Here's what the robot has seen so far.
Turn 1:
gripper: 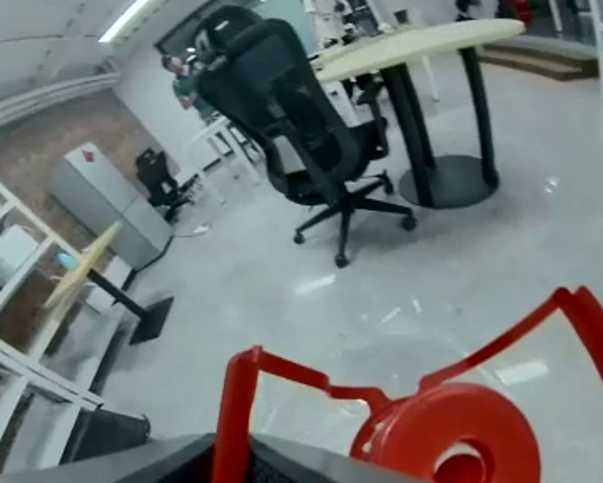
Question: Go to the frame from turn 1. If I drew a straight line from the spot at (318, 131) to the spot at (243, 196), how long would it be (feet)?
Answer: About 6.0 feet.

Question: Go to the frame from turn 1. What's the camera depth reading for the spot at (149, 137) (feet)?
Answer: About 14.2 feet.

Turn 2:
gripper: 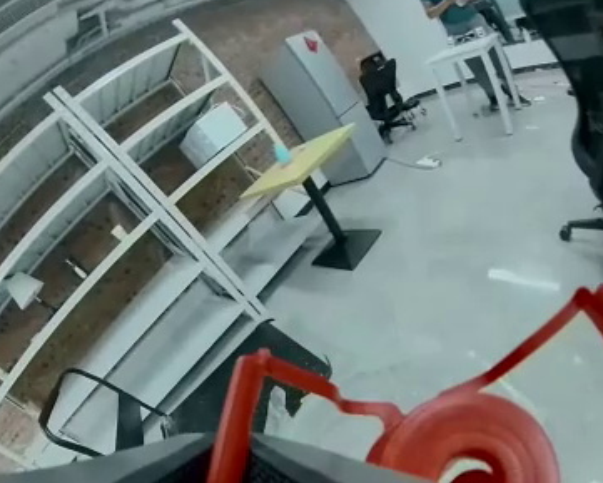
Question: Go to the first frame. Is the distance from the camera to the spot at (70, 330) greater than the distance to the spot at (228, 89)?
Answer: Yes.

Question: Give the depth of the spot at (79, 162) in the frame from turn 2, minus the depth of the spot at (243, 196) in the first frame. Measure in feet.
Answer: -3.9 feet.

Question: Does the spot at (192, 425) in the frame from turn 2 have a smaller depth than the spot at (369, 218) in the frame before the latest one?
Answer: Yes.

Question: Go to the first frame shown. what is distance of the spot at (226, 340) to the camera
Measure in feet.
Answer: About 4.0 feet.

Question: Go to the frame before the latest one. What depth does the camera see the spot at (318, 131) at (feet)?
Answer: About 3.4 feet.

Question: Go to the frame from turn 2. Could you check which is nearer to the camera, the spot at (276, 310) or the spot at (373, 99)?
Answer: The spot at (276, 310).

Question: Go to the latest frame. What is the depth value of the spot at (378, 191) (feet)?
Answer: About 7.9 feet.

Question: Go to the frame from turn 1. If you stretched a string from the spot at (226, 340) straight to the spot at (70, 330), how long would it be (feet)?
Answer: About 6.0 feet.

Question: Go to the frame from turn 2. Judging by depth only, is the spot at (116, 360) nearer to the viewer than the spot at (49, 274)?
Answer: Yes.

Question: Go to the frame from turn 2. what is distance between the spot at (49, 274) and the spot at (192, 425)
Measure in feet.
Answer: About 5.3 feet.

